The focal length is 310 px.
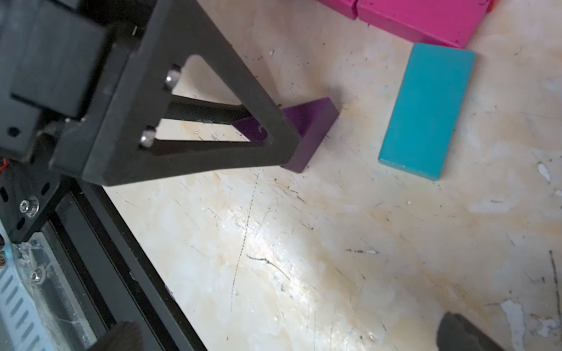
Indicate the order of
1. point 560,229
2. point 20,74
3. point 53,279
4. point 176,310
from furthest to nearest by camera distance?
point 53,279 > point 176,310 > point 560,229 > point 20,74

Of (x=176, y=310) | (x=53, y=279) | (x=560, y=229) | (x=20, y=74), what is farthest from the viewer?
(x=53, y=279)

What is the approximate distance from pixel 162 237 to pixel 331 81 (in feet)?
0.495

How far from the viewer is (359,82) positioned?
179 millimetres

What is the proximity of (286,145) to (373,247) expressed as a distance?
73mm

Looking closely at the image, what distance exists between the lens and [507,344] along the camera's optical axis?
0.143 m

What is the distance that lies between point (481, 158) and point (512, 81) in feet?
0.130

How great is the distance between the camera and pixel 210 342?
0.198m

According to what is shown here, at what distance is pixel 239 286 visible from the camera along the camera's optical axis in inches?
7.67

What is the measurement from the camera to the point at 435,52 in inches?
5.98

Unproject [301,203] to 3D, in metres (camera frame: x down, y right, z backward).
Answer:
(0.015, 0.012, -0.186)

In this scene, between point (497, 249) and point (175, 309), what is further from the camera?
point (175, 309)

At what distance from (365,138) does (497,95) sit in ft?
0.225

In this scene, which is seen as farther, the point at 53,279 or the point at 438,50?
the point at 53,279

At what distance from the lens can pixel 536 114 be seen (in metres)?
0.146

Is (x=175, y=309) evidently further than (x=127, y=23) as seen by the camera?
Yes

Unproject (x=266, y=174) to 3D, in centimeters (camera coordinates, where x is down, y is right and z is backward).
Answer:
(-0.1, -0.9, -19.6)

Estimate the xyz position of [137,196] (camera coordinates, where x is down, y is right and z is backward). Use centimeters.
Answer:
(1.4, -10.6, -23.3)

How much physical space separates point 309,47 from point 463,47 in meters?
0.087

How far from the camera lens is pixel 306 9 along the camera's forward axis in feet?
0.647

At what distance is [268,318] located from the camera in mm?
186

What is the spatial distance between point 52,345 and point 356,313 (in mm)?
225

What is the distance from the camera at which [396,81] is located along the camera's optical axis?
17.2 centimetres
